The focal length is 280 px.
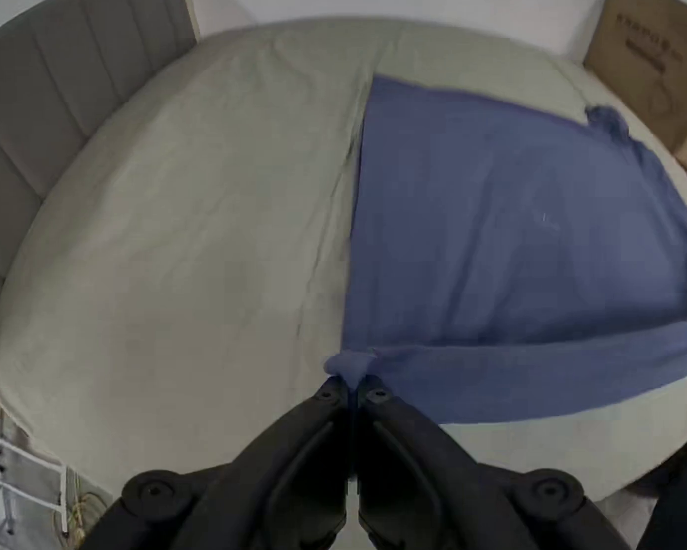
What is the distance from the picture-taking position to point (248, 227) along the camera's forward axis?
241mm

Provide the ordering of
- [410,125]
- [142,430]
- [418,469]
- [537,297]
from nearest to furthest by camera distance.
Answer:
1. [418,469]
2. [142,430]
3. [537,297]
4. [410,125]

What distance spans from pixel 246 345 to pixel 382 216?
15.2cm

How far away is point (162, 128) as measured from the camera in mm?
344

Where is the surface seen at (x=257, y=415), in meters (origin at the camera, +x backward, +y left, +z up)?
(-0.168, 0.057, -0.093)

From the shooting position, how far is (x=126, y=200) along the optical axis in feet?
0.89

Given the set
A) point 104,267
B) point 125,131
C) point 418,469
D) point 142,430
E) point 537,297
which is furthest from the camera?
point 125,131

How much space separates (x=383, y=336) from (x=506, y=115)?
14.60 inches

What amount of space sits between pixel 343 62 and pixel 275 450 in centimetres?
56.3

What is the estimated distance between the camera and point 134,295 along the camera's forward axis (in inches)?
8.31

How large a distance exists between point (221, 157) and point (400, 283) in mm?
250

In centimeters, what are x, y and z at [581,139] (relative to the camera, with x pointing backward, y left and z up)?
(-30.7, -37.8, 21.2)

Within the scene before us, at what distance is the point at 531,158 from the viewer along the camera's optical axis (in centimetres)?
27.8

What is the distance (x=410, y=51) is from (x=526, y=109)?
0.921ft

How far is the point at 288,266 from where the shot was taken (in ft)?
0.72

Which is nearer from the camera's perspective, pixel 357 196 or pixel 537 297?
pixel 537 297

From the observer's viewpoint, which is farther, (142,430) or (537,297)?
(537,297)

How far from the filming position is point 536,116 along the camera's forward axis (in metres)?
0.33

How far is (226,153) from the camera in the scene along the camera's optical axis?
295 mm

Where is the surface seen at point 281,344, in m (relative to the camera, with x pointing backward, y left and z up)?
(-0.191, 0.044, -0.048)

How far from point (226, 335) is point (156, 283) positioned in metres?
0.09

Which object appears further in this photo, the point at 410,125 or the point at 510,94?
the point at 510,94

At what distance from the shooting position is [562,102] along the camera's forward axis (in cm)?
38.6
